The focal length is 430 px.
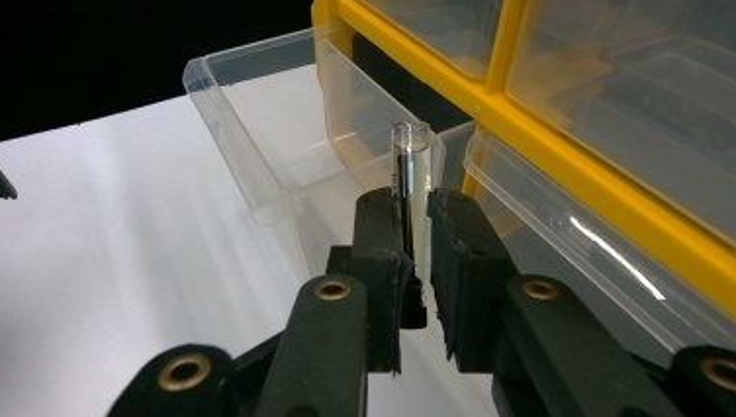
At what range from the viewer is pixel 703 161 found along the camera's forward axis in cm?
10.9

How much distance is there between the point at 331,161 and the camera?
12.02 inches

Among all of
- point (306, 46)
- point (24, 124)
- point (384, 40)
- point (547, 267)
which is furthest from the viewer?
point (24, 124)

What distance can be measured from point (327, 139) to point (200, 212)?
0.327 feet

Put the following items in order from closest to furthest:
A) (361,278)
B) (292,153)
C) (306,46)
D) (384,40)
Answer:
(361,278), (384,40), (306,46), (292,153)

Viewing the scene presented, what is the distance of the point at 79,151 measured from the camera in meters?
0.33

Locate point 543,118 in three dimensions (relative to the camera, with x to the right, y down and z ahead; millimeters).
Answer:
(63, -32, 150)

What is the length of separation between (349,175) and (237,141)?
52 millimetres

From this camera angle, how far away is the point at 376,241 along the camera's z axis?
0.261ft

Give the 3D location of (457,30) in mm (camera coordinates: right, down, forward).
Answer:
(36, -72, 170)

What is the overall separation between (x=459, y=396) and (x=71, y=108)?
0.71 meters

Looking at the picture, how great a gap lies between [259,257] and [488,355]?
20.1 cm

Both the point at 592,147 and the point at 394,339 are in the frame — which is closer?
the point at 394,339

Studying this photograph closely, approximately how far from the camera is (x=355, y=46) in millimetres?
256

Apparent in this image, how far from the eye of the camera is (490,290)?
0.08 m

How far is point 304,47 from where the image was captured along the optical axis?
0.799 feet

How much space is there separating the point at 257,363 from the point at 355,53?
0.744 feet

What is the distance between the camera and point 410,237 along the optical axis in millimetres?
95

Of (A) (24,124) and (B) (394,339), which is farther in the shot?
(A) (24,124)

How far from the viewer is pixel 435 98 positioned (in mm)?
201

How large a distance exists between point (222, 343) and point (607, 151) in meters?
0.20

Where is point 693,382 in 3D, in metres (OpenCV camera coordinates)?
(0.043, 0.023, 0.055)

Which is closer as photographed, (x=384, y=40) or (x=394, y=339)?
(x=394, y=339)
